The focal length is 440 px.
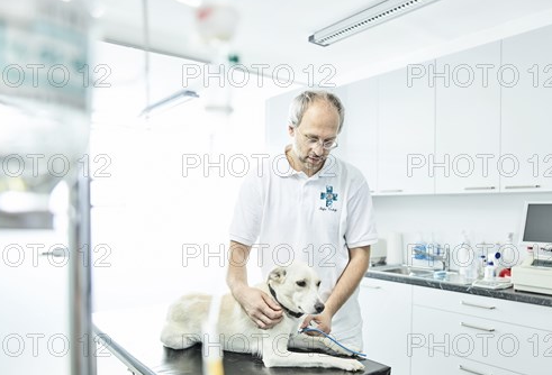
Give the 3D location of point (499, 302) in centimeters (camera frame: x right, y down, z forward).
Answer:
(120, 62, 230)

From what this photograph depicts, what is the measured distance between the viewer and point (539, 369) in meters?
2.14

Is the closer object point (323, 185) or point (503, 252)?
point (323, 185)

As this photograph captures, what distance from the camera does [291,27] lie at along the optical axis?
119 inches

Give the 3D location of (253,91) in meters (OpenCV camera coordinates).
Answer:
(-0.23, -1.01, 4.70)

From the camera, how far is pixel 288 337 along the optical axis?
1.38m

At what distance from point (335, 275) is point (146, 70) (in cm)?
138

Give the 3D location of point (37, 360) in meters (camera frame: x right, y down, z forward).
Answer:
(-1.59, 1.16, 2.97)

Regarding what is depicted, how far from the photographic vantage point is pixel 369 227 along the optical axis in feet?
5.77

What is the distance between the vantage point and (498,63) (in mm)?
2675

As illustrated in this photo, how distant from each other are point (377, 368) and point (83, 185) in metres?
1.11

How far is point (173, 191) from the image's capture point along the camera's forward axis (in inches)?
162

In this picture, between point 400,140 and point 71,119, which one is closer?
point 71,119

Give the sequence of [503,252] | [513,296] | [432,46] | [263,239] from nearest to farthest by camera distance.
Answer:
[263,239] → [513,296] → [503,252] → [432,46]

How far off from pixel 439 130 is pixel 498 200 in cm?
61

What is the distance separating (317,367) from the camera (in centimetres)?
131

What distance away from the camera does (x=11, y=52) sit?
0.42 meters

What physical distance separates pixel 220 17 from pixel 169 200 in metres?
3.87

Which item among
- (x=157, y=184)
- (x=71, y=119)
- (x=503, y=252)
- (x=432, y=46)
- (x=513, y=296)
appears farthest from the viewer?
(x=157, y=184)

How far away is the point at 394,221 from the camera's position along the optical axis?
11.9ft

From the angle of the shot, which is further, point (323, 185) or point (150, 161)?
point (150, 161)

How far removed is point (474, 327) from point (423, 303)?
353 mm

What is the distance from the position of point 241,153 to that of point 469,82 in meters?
2.74
